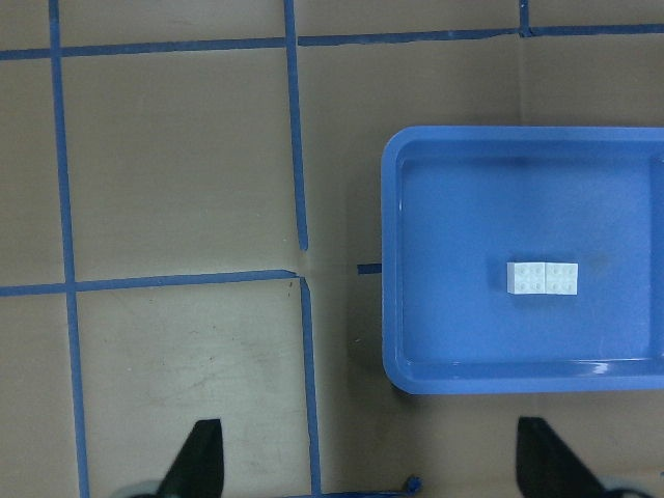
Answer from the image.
* **depth of pixel 39,37:** 19.2 inches
* **Distance (pixel 39,37, pixel 94,23):** 2.3 inches
* **pixel 432,289 distance to camera:** 20.0 inches
* **pixel 126,402–pixel 541,357 distance:** 17.2 inches
* **pixel 126,402 observed depth:** 19.6 inches
